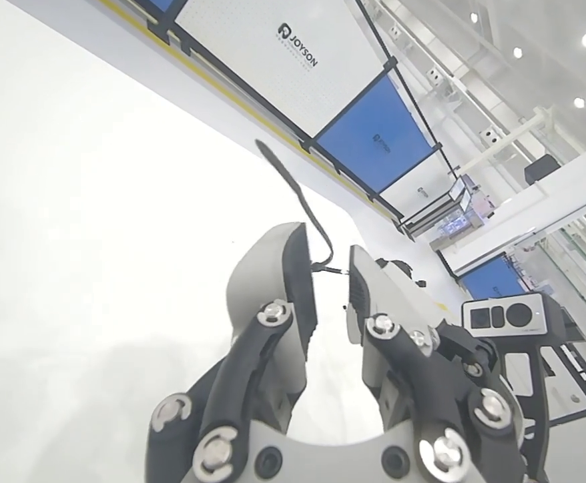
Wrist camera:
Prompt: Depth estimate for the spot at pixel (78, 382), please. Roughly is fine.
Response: 7 inches

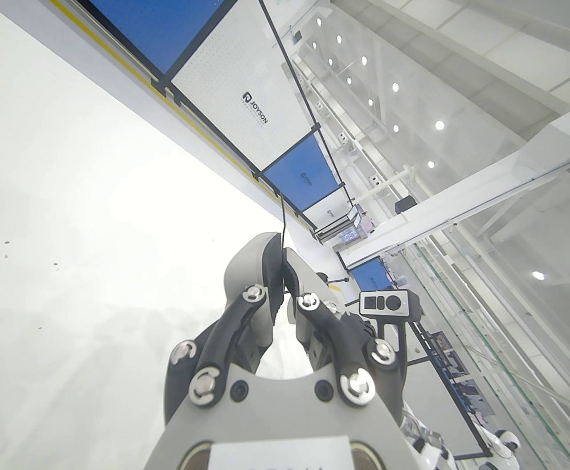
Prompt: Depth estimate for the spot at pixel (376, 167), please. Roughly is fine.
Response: 177 inches

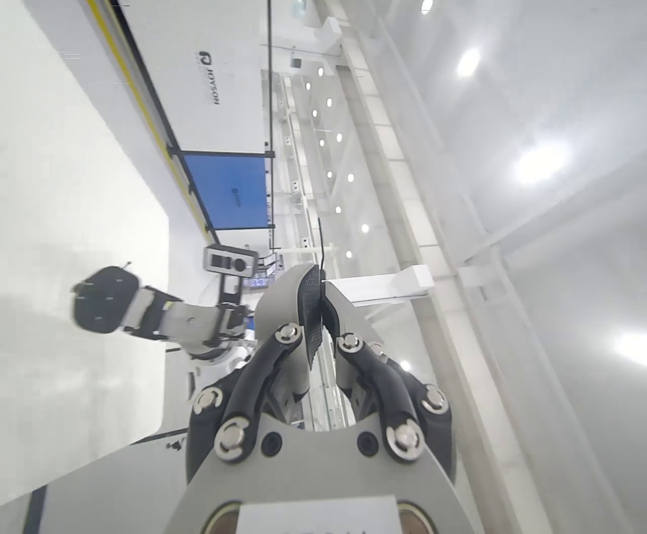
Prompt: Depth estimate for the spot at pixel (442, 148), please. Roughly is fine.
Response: 125 inches

